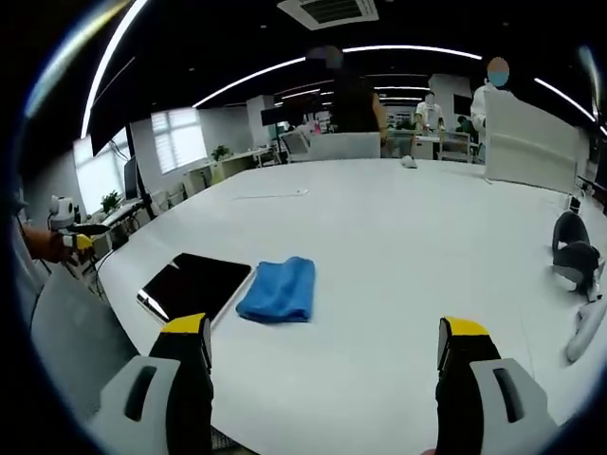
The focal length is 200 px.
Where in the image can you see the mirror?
(194, 284)

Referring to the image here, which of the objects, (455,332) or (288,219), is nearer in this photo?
(455,332)

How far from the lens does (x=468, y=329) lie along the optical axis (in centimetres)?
6.6

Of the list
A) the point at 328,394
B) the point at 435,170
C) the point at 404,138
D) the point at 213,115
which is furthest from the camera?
the point at 213,115

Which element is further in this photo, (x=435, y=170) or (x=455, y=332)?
(x=435, y=170)

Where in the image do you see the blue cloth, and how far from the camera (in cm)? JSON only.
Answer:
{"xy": [279, 289], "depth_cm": 24.1}

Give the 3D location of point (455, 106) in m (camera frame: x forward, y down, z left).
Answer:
(2.355, -2.174, -2.448)

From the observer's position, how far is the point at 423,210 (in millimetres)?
424

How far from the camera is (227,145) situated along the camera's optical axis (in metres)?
5.317

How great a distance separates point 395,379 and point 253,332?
16.6 cm

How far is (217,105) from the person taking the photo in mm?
4790

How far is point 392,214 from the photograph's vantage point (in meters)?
0.427

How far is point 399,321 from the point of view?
7.74 inches

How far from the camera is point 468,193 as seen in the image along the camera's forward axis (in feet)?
1.593

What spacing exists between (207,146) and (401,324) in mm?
6142

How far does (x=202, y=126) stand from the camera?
14.817ft

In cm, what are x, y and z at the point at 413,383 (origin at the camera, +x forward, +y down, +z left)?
(12.9, 14.5, -9.2)

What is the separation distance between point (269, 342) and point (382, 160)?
3.328 ft

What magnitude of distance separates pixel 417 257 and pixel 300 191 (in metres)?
0.458
